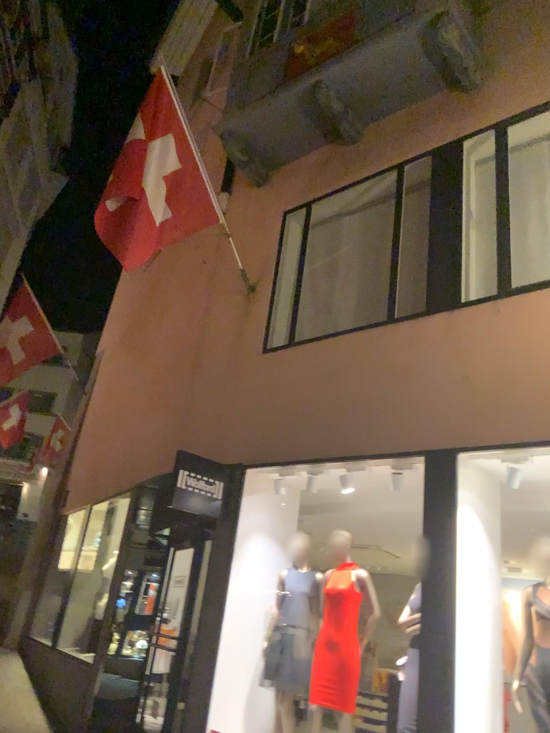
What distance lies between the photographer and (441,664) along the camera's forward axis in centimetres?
358

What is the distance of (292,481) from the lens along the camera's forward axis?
4969mm

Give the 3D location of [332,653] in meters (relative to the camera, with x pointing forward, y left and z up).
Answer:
(4.34, -0.41, -2.09)

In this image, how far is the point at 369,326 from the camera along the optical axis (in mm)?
4992

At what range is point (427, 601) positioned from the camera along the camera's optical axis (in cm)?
377

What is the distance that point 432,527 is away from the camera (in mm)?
3971

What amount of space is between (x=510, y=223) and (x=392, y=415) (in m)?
1.65

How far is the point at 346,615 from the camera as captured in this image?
4.35 metres

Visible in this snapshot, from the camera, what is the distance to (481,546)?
4043 millimetres

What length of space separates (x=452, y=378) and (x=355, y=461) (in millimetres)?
950

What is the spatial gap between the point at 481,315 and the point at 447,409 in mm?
733

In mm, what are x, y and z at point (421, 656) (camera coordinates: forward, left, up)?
(3656, -882, -1781)

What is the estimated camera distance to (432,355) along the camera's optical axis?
445cm

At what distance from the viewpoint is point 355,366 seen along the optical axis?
486 centimetres

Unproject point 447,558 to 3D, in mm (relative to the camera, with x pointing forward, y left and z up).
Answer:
(3855, -1093, -1262)
